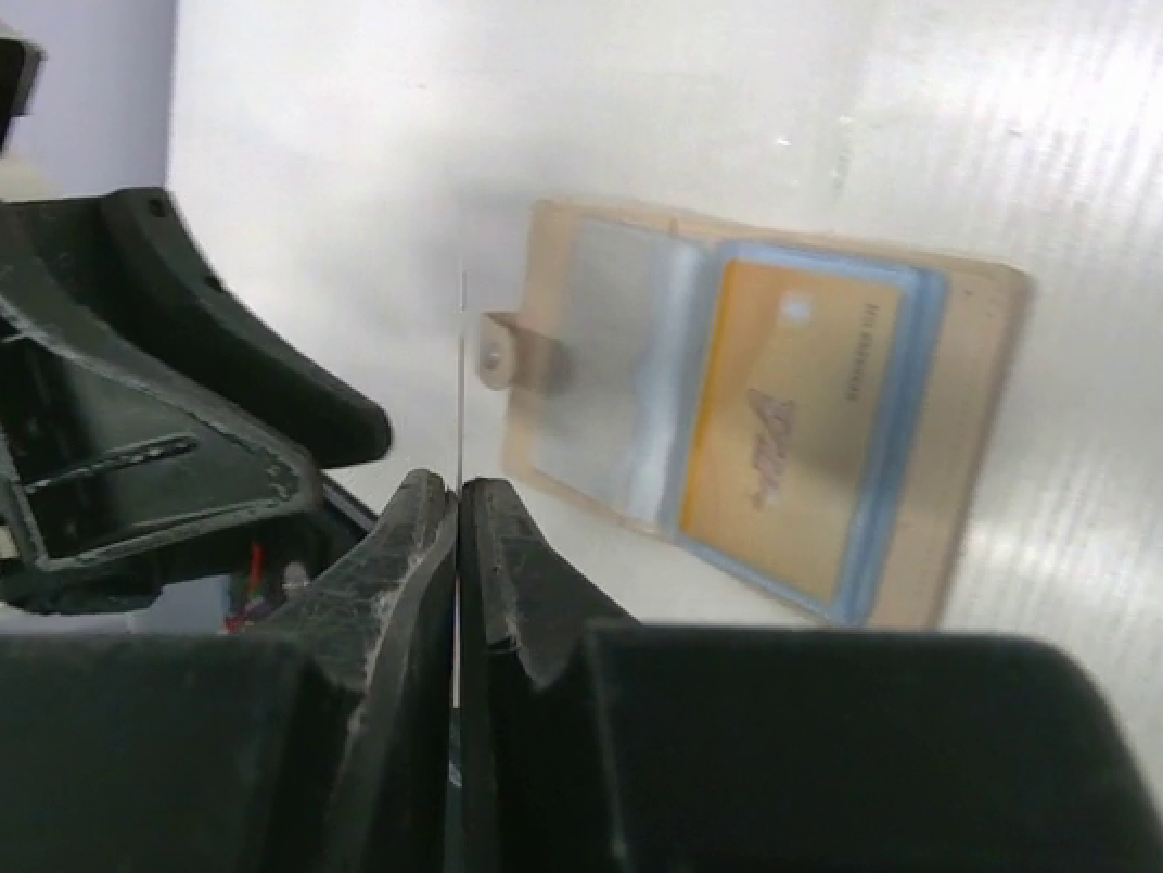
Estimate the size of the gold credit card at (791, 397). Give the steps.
Actual span: about 8.6 cm
Edges: (759, 570), (815, 271)
Span in pixels = sqrt((815 - 759)^2 + (570 - 271)^2) = 304 px
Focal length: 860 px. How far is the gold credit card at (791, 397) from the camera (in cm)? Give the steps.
Depth = focal length * actual span / span in pixels = 860 * 8.6 / 304 = 24.3 cm
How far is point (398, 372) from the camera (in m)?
0.407
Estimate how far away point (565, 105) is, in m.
0.311
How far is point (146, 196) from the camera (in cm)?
27.4
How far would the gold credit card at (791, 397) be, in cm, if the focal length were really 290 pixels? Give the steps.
Depth = focal length * actual span / span in pixels = 290 * 8.6 / 304 = 8.2 cm
